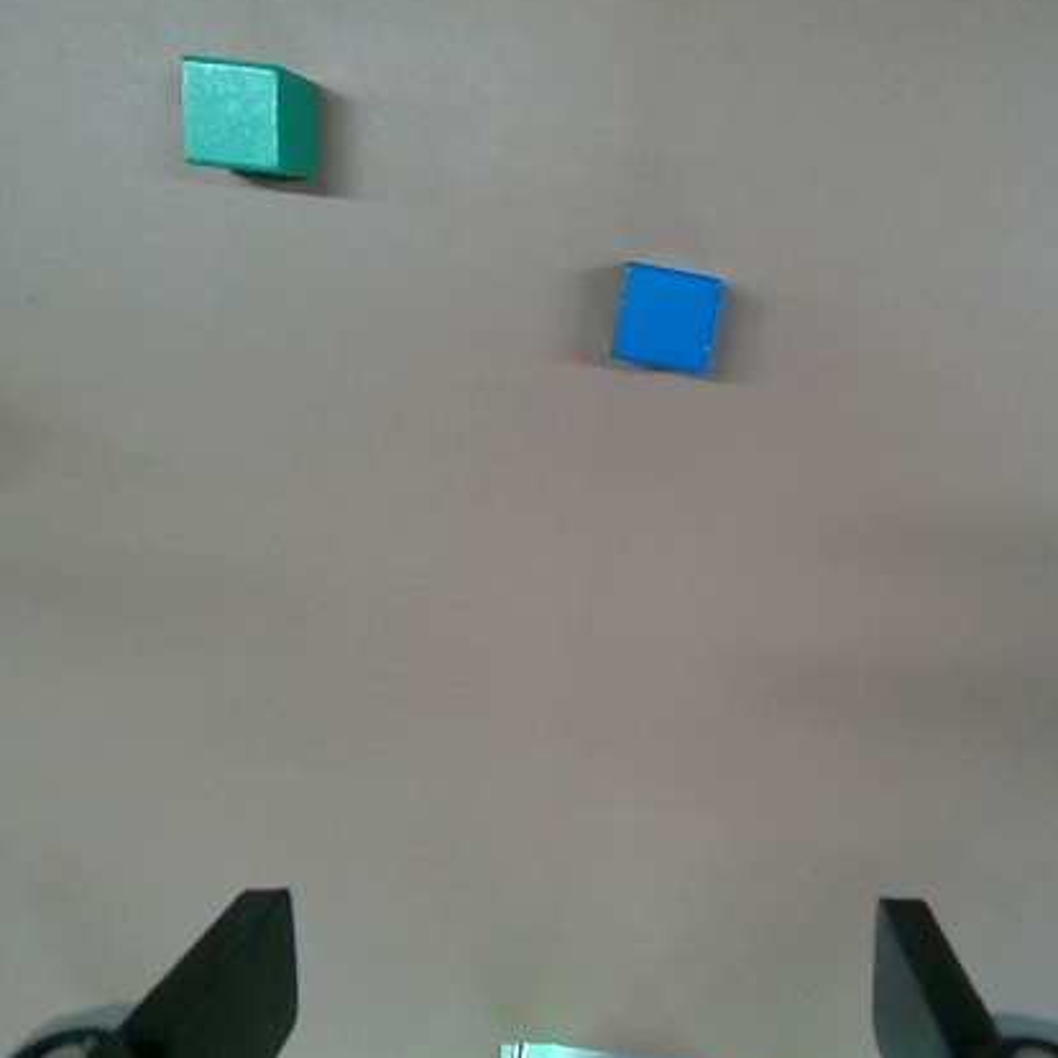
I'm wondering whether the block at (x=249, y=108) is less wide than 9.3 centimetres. Yes.
